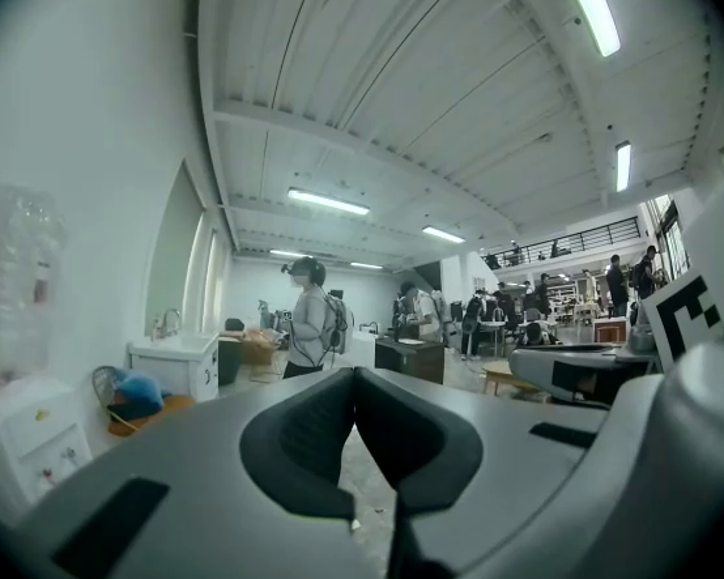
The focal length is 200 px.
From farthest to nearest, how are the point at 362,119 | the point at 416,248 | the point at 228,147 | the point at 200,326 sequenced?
the point at 416,248
the point at 200,326
the point at 228,147
the point at 362,119

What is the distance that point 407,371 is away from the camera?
8.058 feet

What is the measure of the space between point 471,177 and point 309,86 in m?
2.36

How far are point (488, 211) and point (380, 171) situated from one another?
2139mm

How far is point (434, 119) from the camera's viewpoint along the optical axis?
4.858 feet

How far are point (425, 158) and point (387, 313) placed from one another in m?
4.34

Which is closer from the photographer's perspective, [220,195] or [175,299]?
[175,299]

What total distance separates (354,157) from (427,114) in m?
1.00

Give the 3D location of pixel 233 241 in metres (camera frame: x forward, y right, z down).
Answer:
(4.346, -3.253, -1.176)

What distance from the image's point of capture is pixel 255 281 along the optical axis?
4.71 meters

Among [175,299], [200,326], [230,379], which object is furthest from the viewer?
[200,326]

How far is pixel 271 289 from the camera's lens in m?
4.92

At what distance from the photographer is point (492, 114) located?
128.9 cm

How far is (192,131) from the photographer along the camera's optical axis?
1.12m

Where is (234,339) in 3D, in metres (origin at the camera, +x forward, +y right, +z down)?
(2.456, -1.763, 0.729)

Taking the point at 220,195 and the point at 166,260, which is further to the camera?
the point at 220,195

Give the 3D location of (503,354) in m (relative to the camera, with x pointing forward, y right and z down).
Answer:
(3.895, 3.167, 1.518)

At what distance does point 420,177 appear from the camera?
86.74 inches

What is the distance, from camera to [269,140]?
1.73m

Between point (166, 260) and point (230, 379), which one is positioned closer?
point (166, 260)

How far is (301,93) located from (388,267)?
465.8 cm

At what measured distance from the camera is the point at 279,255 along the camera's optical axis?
197.19 inches

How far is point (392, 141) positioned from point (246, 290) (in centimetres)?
462.6
